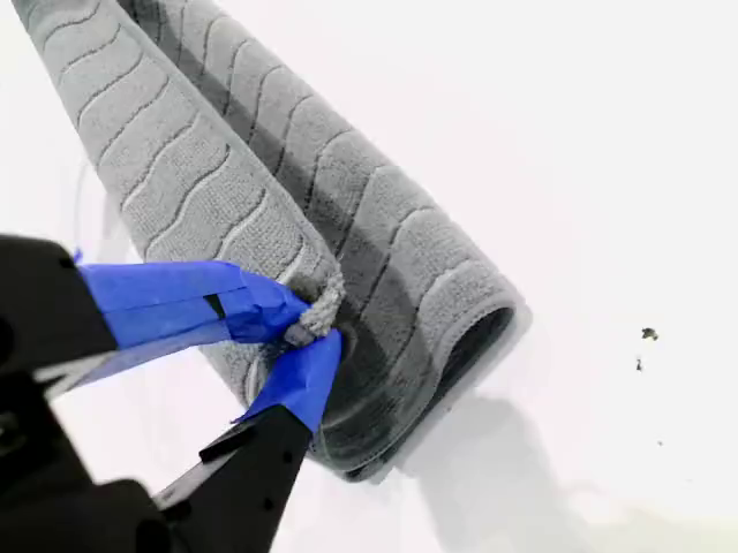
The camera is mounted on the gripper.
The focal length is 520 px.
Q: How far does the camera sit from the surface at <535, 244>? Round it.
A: It's 0.16 metres away.
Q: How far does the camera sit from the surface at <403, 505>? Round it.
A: It's 0.19 metres away.
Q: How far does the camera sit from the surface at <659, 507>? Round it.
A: It's 0.14 metres away.
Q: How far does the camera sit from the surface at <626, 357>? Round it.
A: It's 0.14 metres away.
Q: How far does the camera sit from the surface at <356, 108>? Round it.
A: It's 0.20 metres away.
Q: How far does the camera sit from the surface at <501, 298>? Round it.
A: It's 0.14 metres away.
